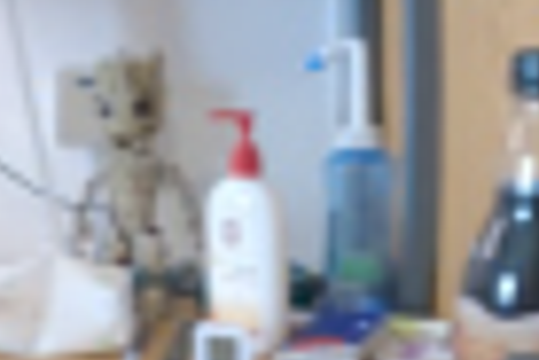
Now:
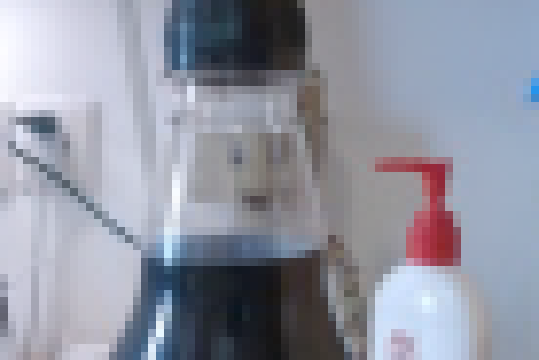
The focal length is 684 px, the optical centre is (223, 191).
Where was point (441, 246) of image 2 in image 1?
[250, 165]
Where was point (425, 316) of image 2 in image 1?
[244, 209]
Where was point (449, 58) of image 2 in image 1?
[250, 36]
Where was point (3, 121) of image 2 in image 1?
out of view
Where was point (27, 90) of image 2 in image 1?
out of view
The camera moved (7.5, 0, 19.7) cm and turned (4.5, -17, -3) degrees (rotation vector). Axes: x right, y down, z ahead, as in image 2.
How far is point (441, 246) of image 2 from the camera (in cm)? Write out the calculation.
In image 1: (250, 165)
Lens distortion: too large to triangulate
Estimated depth ≈ 33.2 cm
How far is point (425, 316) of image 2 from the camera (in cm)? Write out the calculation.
In image 1: (244, 209)
Lens distortion: too large to triangulate
Estimated depth ≈ 32.7 cm
